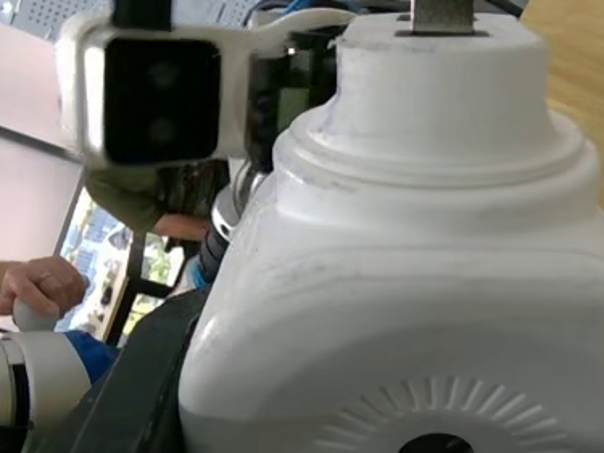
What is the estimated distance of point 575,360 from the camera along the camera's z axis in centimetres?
5.9

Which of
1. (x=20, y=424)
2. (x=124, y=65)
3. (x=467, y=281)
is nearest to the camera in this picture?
(x=467, y=281)

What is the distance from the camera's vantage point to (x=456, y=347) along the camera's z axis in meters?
0.06

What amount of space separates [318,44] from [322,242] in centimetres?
15.1

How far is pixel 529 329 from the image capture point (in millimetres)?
58

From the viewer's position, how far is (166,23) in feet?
0.63

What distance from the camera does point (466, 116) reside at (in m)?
0.06

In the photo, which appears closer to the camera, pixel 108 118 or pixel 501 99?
pixel 501 99

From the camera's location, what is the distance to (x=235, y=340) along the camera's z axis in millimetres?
61

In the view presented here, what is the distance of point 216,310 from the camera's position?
6.5 centimetres

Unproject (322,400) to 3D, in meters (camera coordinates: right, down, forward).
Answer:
(0.002, 0.017, 0.063)

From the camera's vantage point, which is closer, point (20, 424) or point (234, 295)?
point (234, 295)

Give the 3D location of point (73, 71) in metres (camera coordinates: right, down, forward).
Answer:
(-0.068, -0.046, 0.195)

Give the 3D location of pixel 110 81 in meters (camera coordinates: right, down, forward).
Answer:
(-0.054, -0.041, 0.185)

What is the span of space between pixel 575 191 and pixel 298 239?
2.9 centimetres

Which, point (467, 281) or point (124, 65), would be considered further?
point (124, 65)

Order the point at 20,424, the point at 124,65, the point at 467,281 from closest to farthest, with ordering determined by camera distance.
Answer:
the point at 467,281, the point at 124,65, the point at 20,424

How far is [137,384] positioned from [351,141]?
3.5 centimetres

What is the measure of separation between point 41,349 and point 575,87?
0.41 m

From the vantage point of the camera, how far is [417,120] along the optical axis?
6.1 cm

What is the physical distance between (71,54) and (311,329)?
0.17 meters

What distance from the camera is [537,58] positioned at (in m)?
0.06
